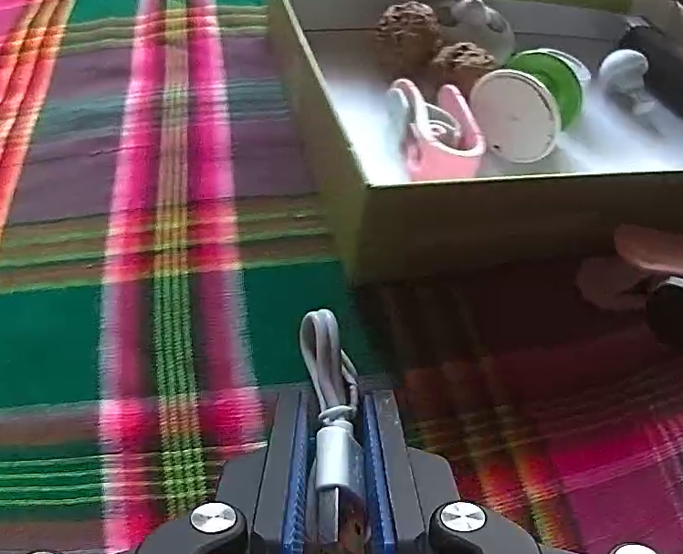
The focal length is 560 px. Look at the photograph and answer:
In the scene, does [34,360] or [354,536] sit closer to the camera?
[354,536]

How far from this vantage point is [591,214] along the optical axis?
15.0cm

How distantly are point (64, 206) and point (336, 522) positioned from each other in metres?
0.127

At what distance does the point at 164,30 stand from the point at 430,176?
148 millimetres

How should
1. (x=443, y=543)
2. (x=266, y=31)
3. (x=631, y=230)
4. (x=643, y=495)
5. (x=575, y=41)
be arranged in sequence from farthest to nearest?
(x=575, y=41)
(x=266, y=31)
(x=631, y=230)
(x=643, y=495)
(x=443, y=543)

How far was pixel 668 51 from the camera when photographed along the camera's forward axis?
23.0 cm

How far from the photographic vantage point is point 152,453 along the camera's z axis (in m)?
0.120

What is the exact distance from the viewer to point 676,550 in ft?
0.372

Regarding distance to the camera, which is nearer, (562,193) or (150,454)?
(150,454)

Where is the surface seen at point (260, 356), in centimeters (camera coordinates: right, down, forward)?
(-2.0, 2.0, 13.8)

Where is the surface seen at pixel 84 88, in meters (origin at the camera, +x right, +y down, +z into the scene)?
(-0.103, -0.075, 0.201)

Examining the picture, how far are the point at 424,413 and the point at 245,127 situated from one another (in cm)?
11.7

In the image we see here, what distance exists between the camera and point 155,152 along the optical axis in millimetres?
180

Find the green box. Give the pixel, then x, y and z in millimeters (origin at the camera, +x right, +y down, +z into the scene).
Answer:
[517, 211], at (46, -17, 141)

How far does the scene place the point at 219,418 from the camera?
127 millimetres

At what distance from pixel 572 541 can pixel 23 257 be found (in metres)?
0.167

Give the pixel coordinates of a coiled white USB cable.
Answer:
(334, 448)

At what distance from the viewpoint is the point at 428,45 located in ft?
0.664

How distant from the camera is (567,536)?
116 millimetres
